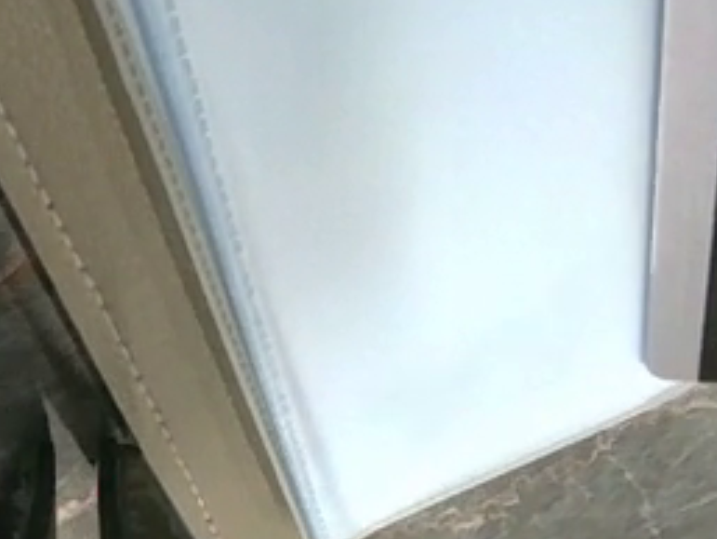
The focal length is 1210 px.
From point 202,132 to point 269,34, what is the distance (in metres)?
0.011

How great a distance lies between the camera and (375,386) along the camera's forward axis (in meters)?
0.142

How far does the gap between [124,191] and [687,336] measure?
74 mm

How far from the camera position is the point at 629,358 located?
0.520 ft

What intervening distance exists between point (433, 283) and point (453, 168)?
0.015m

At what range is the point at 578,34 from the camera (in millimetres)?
121

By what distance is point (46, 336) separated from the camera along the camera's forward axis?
0.131 metres

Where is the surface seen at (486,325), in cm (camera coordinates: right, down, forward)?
(1.4, 0.6, 14.3)

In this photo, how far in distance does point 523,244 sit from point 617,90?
0.062 ft

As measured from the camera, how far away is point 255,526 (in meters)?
0.154

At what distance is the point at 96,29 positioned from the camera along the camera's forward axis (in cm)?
10.1

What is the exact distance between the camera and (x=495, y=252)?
13.6 cm

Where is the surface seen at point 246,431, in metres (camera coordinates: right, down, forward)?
(-0.013, 0.019, 0.140)

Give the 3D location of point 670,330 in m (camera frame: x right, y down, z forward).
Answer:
(0.036, 0.008, 0.155)

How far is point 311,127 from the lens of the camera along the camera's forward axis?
0.378 feet

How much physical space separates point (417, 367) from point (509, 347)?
0.012 metres

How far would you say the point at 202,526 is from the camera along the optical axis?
0.152m
